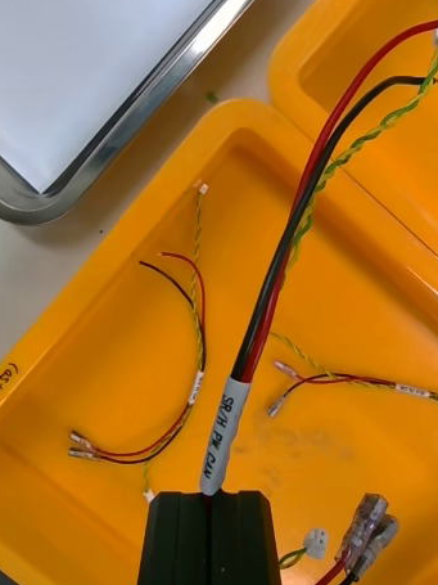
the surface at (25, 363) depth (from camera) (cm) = 28.0
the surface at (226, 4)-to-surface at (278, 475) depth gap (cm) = 9.3
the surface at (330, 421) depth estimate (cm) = 35.3
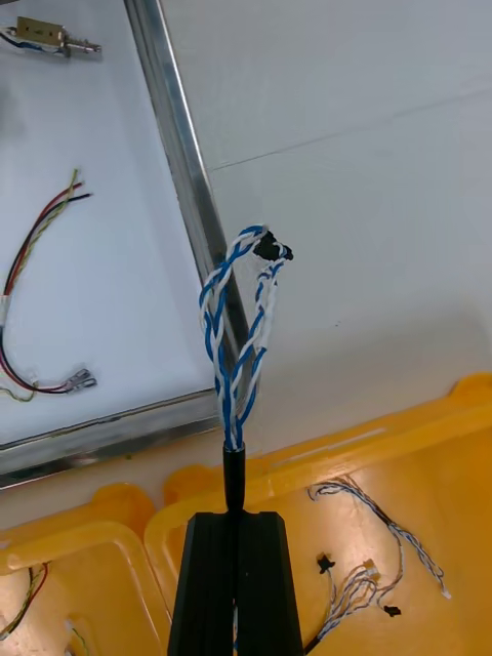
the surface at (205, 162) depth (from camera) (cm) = 29.6
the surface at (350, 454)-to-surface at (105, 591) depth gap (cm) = 7.0
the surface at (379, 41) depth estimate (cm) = 29.4
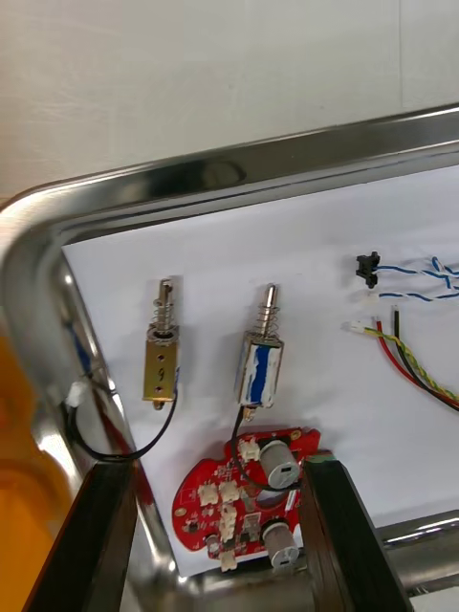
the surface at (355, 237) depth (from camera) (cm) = 16.0
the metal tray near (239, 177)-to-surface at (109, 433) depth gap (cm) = 5.8
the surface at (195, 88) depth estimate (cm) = 13.4
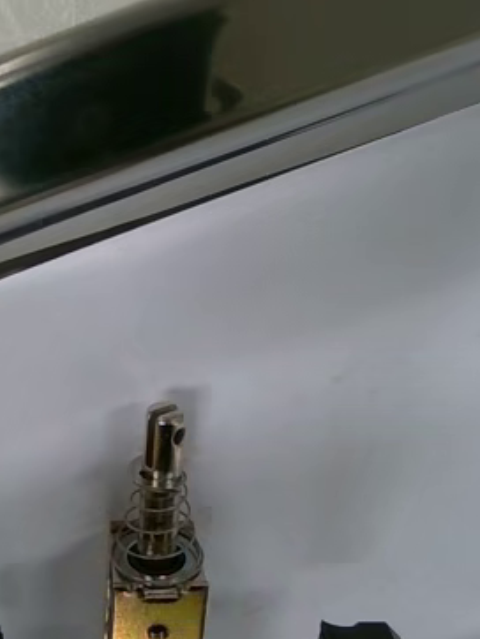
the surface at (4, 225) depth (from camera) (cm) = 6.6
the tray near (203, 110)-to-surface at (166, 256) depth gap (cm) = 3.3
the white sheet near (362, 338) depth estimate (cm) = 10.4
